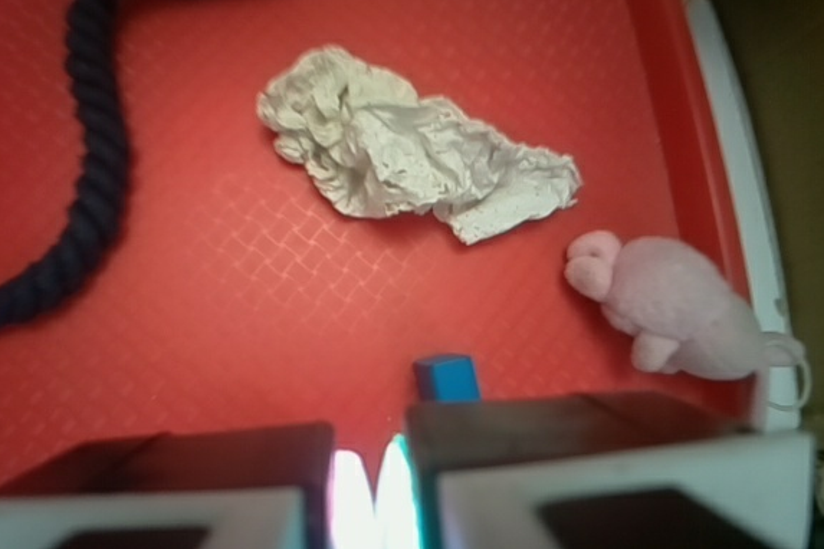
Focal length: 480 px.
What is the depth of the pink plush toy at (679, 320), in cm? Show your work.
Physical size: about 7.5 cm
Opposite edges: (585, 235), (742, 377)
Apparent size = sqrt((742 - 585)^2 + (377 - 235)^2) = 212 px
Depth = focal length * physical size / apparent size = 480 * 7.5 / 212 = 17.0 cm
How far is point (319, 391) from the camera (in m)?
0.174
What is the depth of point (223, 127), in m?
0.182
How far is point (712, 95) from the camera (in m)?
0.216
